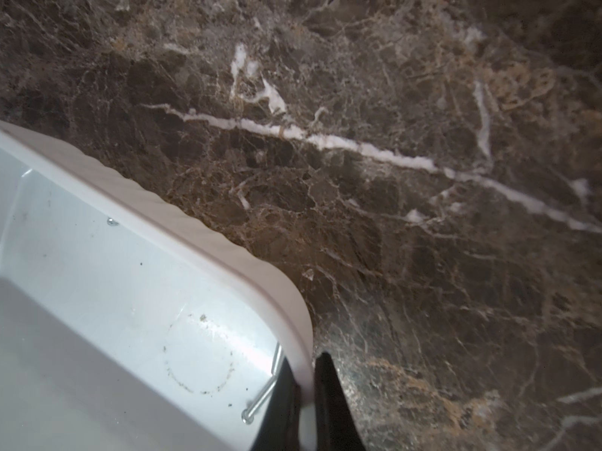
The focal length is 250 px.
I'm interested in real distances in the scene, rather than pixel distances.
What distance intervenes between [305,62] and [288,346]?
13.0 cm

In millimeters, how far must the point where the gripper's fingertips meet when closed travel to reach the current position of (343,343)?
54

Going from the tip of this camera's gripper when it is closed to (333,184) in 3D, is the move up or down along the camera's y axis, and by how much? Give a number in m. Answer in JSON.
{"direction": "up", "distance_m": 0.072}

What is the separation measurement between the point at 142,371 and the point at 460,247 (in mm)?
199

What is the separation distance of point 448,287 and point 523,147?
0.071 m

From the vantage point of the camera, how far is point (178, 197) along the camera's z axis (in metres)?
0.158

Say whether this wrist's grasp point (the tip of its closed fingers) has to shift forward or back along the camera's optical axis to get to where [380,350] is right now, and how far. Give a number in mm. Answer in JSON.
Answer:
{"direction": "forward", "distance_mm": 44}

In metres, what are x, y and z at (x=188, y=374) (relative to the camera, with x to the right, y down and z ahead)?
(-0.069, 0.085, 0.154)

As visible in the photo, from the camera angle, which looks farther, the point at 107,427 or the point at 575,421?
the point at 107,427

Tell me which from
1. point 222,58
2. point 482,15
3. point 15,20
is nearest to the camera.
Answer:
point 482,15

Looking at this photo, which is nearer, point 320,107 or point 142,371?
point 320,107

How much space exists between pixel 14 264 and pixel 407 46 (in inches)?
10.96

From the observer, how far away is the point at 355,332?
0.461 feet

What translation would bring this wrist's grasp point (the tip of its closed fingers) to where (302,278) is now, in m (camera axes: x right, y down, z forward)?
(0.000, -0.023, 0.050)

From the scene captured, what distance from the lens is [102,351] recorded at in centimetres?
16.5

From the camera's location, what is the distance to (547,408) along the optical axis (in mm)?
124

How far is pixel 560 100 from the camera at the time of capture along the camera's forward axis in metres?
0.114

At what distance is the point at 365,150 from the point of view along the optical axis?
13.3cm

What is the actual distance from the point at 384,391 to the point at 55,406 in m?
0.193

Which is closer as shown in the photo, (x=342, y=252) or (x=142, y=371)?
(x=342, y=252)

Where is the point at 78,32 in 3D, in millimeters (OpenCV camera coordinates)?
(-144, -116, 164)

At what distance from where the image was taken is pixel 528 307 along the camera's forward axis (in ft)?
0.402

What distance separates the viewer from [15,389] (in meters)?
0.148

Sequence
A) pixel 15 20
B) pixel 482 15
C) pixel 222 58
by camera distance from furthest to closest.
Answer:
pixel 15 20 > pixel 222 58 > pixel 482 15

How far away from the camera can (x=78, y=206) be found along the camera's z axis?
0.166m

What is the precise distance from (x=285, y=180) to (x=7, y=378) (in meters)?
0.197

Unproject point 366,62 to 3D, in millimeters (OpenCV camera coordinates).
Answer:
(33, -77, 130)
